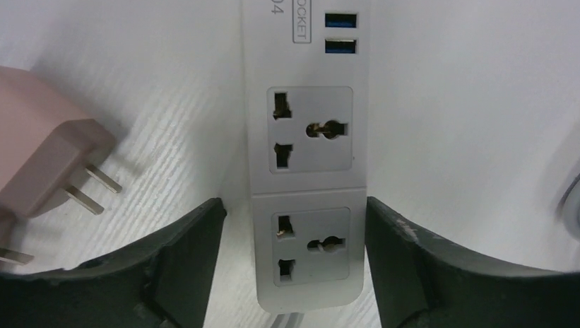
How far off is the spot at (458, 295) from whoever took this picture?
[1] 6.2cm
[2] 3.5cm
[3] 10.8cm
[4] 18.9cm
1

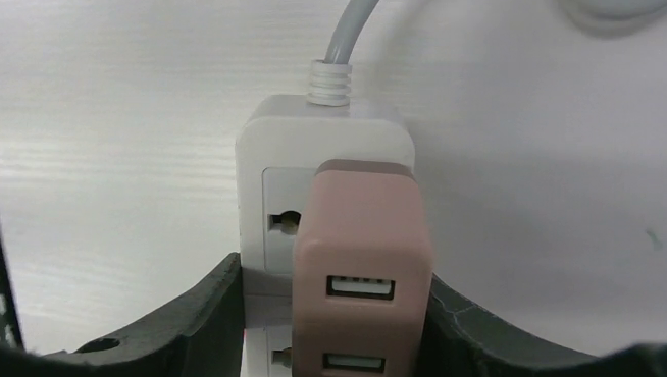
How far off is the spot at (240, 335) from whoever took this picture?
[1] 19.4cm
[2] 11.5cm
2

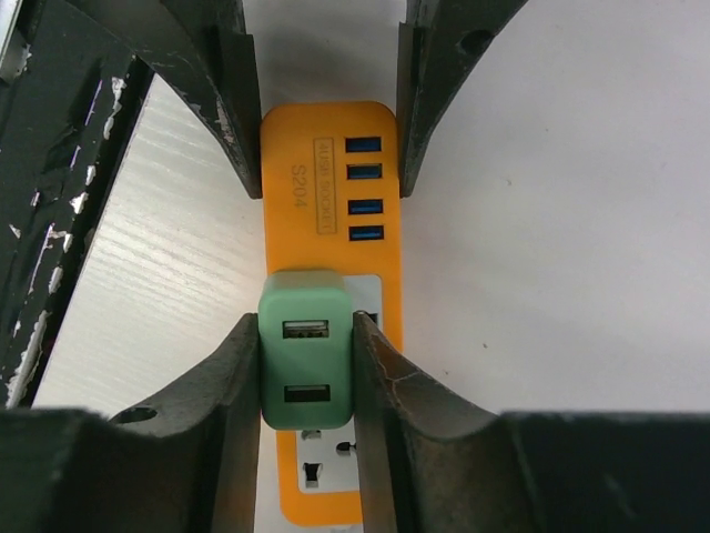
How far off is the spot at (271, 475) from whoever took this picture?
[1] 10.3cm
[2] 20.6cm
2

